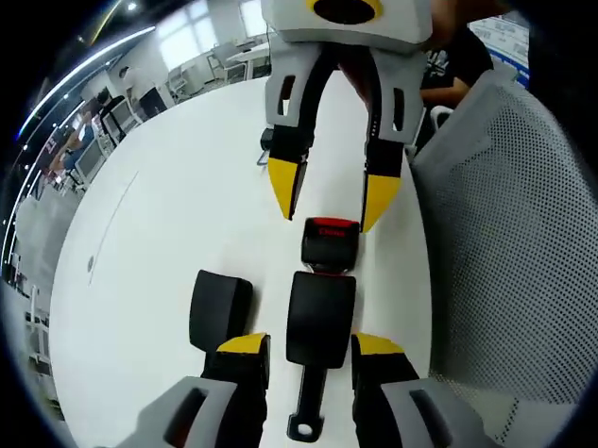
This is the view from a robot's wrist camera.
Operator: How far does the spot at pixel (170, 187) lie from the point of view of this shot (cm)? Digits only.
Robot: 28.6
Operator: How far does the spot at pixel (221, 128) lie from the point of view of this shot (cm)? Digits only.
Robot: 35.4
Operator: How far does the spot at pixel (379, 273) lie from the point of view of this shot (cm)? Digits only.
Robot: 17.3
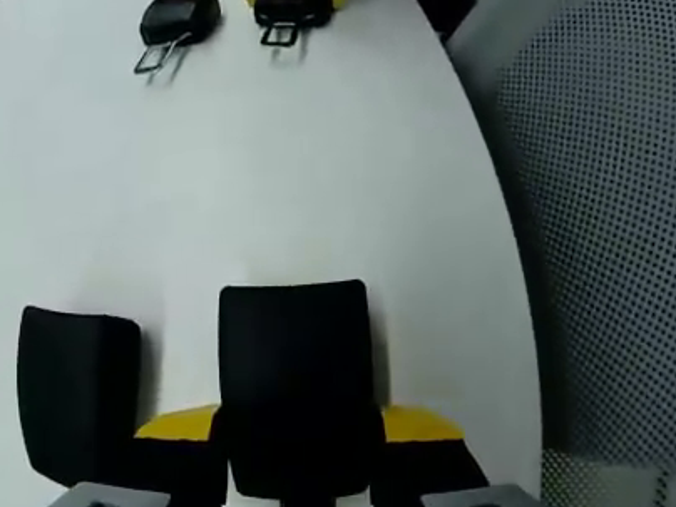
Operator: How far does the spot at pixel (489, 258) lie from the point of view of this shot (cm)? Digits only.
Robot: 15.6
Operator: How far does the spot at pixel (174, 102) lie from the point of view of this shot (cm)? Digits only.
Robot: 17.7
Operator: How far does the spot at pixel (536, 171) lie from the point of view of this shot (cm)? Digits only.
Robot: 17.7
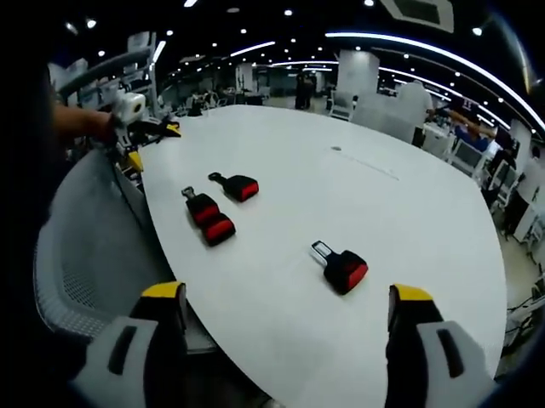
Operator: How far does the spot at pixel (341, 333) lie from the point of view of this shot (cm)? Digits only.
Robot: 17.1
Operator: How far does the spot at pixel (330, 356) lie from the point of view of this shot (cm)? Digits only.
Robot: 14.9
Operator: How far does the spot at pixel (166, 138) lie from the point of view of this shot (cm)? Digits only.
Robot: 80.3
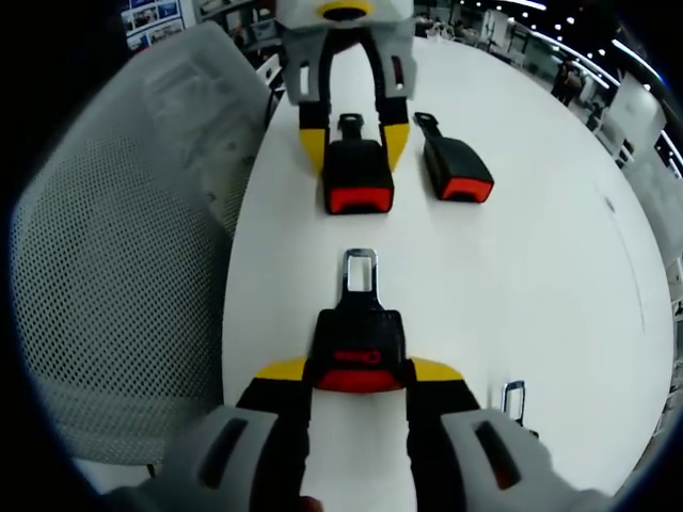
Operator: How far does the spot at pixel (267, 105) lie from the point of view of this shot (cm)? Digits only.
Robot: 26.0
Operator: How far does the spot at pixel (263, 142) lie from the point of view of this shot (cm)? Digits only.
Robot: 22.1
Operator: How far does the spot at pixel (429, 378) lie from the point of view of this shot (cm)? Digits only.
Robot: 8.2
